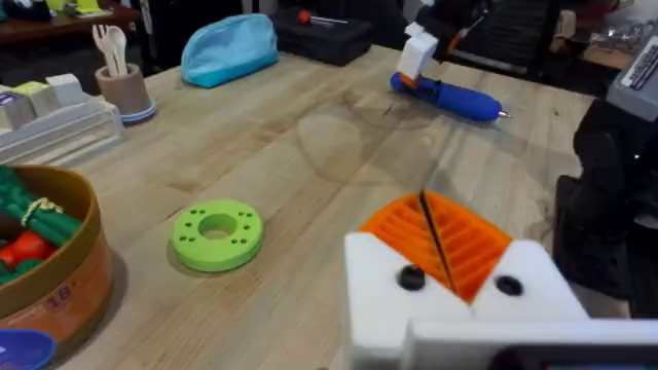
The spot at pixel column 483, row 156 has a depth from the camera of 0.558 m.
The spot at pixel column 476, row 54 has a depth from the camera of 1.591 m.
The spot at pixel column 333, row 327 has a depth from the camera of 0.316 m.
The spot at pixel column 66, row 135 has a depth from the camera of 0.465 m.
The spot at pixel column 605, row 144 has a depth from the camera of 0.338 m.
The spot at pixel column 248, row 24 has a depth from the camera of 0.712 m.
